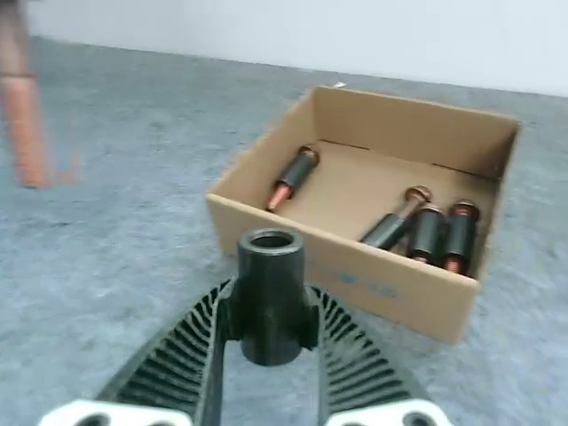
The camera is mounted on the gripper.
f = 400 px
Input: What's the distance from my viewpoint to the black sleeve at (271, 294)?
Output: 10.6 centimetres
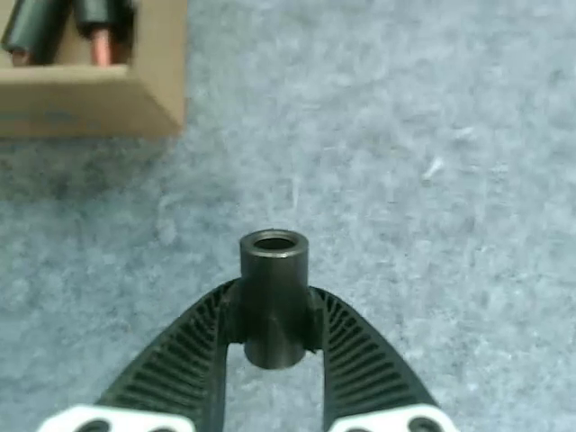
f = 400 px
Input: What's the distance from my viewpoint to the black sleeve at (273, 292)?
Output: 10.6 centimetres
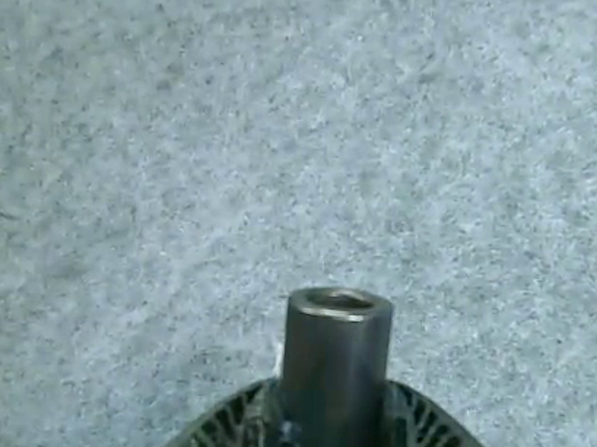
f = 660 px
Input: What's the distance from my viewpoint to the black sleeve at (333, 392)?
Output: 11.4 centimetres
